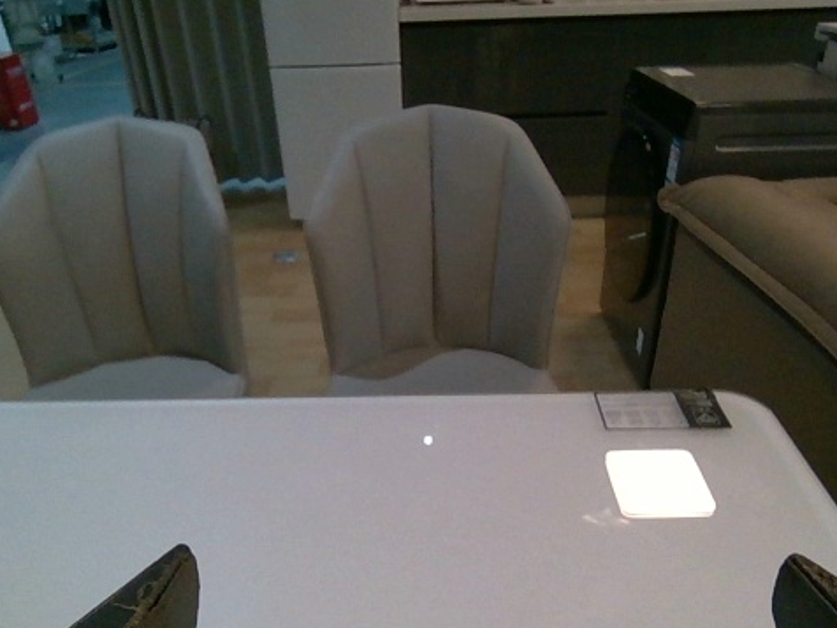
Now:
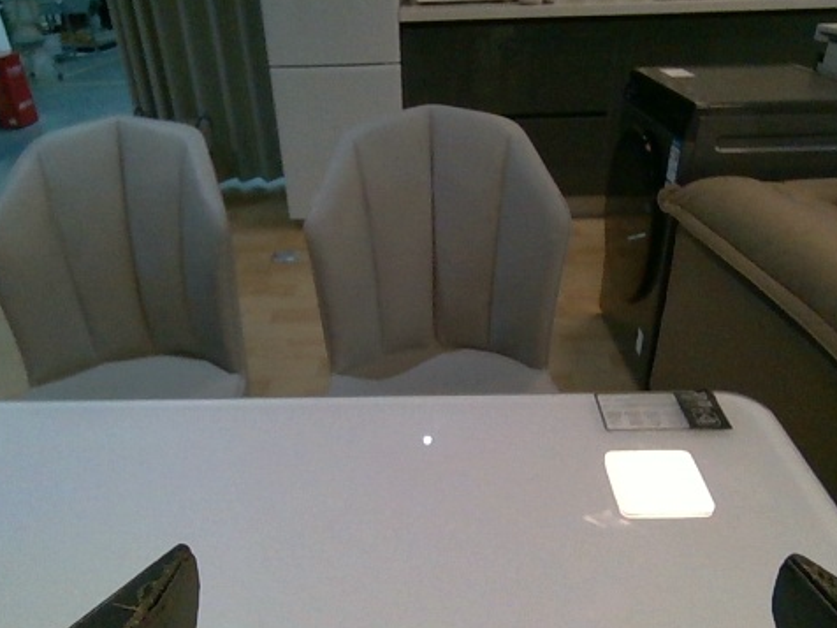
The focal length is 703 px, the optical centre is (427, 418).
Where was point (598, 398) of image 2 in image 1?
[598, 397]
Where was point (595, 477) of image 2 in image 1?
[595, 477]
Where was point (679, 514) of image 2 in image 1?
[680, 514]
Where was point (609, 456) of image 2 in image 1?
[609, 455]
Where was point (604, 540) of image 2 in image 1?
[604, 540]
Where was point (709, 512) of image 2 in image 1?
[710, 512]
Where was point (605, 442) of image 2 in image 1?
[606, 441]
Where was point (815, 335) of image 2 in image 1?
[815, 334]
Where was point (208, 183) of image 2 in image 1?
[208, 184]
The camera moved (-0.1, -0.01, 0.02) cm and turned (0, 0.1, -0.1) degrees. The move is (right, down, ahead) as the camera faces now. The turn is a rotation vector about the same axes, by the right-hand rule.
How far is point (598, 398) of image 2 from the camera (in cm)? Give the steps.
In image 1: (598, 397)
Lens distortion: small
With the camera's turn undone = (598, 397) rotated by (0, -0.1, 0.1) degrees = (597, 397)
Shift in x = 597 - 598 = -1 px, too small to triangulate
Depth by eye ~ 83.6 cm
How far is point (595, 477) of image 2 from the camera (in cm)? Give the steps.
In image 1: (595, 477)
Lens distortion: small
With the camera's turn undone = (595, 477) rotated by (0, -0.1, 0.1) degrees = (594, 477)
Shift in x = 594 - 595 = -1 px, too small to triangulate
Depth by eye ~ 70.7 cm
